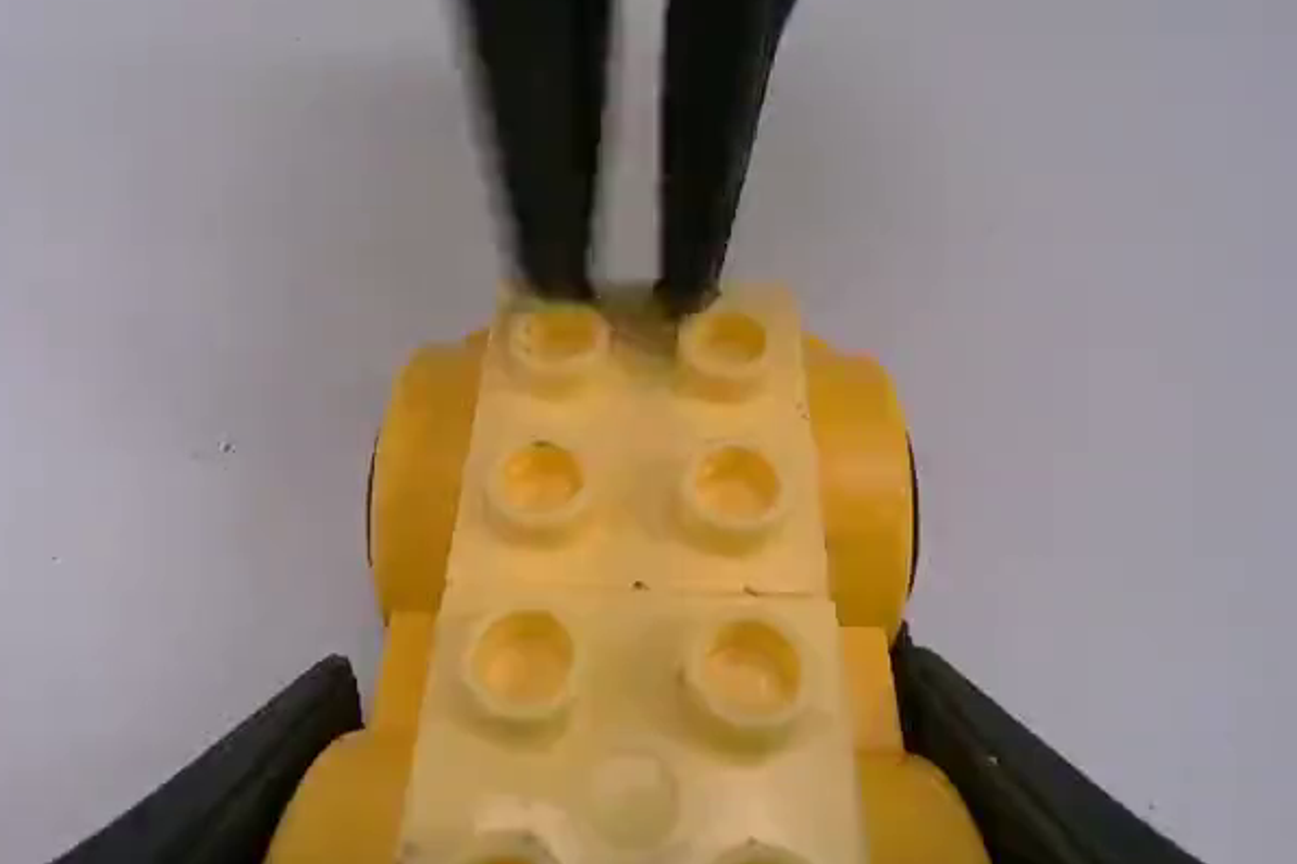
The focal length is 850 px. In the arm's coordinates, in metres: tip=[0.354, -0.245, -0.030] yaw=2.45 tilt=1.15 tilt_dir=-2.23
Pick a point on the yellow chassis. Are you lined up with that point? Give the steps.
Yellow chassis: at (634, 612)
Where the gripper would land if lowered vertically: (623, 699)
Error right in the image ≈ 0.004 m
Error up in the image ≈ -0.006 m (as if seen from straight overhead; perspective puts the point's pixel above the landing spot)
Image right, in the arm's axes = (cos(yaw), sin(yaw)) = (cos(2.45), sin(2.45)) = (-0.770, 0.638)
Image up, in the arm's axes = (-sin(yaw), cos(yaw)) = (-0.638, -0.770)
Move = error right × image right + error up × image up = 0.004 × (-0.770, 0.638) + (-0.006) × (-0.638, -0.770) = (0.001, 0.007) m
Target = tip + move = (0.354, -0.245) + (0.001, 0.007) = (0.355, -0.238) m
Length of the move = √(0.001² + 0.007²) = 0.007 m
Lined up (within 0.02 m)? 0.007 < 0.02, so yes
